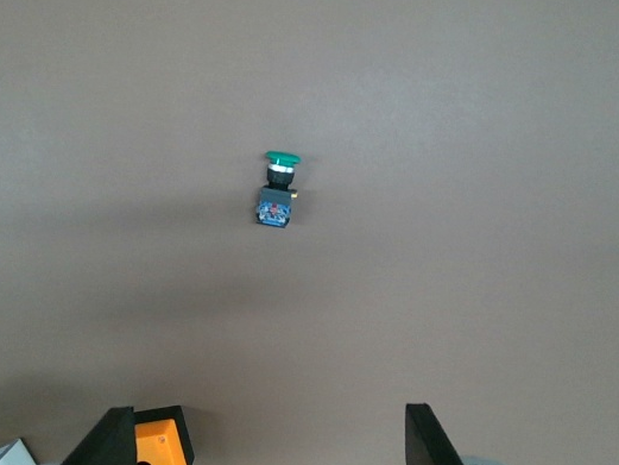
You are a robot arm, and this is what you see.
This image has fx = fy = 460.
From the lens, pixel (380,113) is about 50.4 centimetres away.
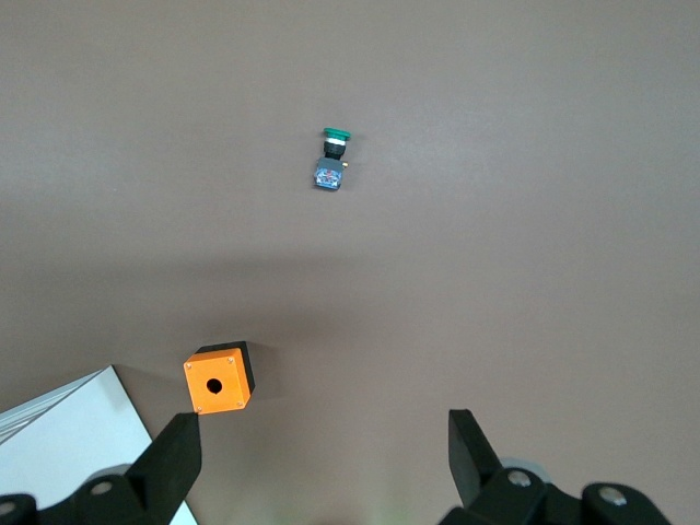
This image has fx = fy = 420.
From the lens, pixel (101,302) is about 63.2 centimetres away.
